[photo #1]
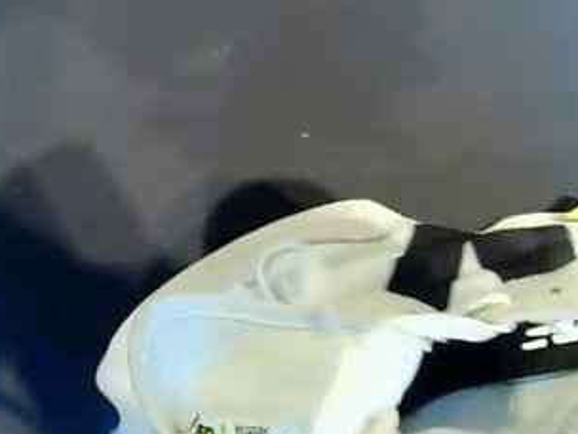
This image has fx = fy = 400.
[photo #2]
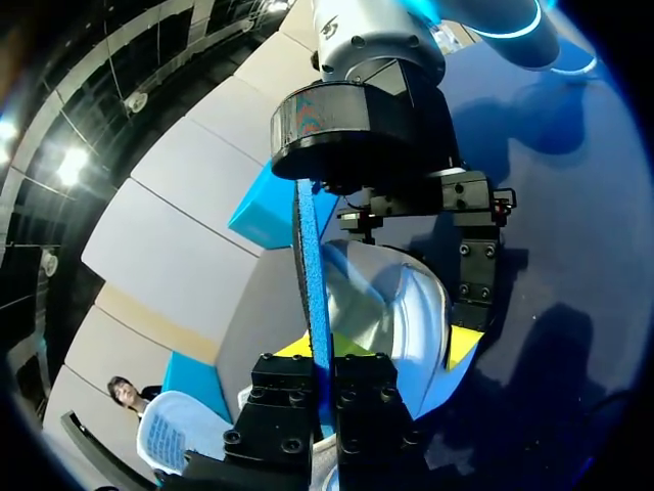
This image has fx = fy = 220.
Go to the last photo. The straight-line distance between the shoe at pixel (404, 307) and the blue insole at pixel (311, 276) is 4.7 centimeters.
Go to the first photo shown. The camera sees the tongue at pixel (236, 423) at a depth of 10.8 centimeters.
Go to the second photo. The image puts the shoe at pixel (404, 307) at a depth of 9.7 centimeters.
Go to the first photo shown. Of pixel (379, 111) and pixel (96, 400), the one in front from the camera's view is pixel (96, 400).
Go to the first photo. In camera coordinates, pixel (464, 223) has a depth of 20.4 centimeters.
